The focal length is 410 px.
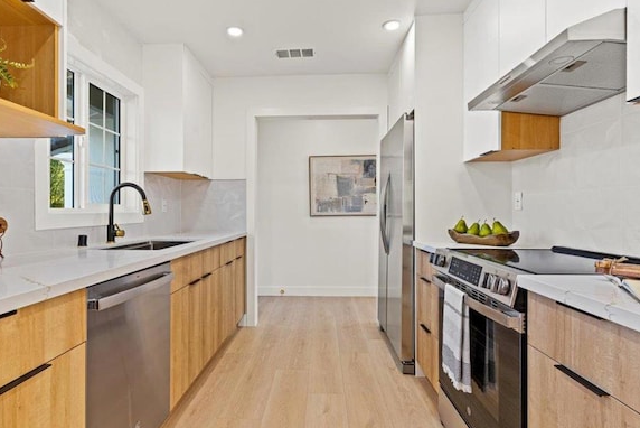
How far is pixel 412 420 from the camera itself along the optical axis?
2.21 meters

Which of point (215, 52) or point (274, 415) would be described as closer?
point (274, 415)

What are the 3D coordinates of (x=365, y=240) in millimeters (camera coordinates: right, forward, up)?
(606, 5504, -356)

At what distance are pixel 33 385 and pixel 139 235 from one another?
2.22m

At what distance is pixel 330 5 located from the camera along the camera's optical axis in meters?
2.75

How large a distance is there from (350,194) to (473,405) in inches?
156

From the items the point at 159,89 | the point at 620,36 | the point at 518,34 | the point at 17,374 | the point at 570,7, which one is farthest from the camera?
the point at 159,89

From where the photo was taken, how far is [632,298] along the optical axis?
38.6 inches

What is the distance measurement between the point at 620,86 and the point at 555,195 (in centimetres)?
68

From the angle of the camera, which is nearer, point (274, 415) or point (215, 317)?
point (274, 415)

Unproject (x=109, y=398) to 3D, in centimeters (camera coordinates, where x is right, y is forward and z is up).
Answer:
(-75, 142, -66)

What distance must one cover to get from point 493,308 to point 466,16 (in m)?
2.22

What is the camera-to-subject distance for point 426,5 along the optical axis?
278 cm

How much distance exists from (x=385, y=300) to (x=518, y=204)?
55.6 inches

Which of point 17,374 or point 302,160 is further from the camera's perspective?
point 302,160

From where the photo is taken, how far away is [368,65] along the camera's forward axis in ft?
12.7

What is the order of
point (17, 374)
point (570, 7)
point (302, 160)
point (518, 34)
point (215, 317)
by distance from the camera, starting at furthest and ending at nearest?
point (302, 160)
point (215, 317)
point (518, 34)
point (570, 7)
point (17, 374)

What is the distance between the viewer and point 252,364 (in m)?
2.98

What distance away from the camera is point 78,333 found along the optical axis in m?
1.25

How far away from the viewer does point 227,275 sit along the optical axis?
3.27m

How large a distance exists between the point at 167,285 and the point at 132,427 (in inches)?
24.2

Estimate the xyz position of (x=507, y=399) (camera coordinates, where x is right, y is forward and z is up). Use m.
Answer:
(0.65, 1.42, -0.64)

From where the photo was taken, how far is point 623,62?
1546 mm
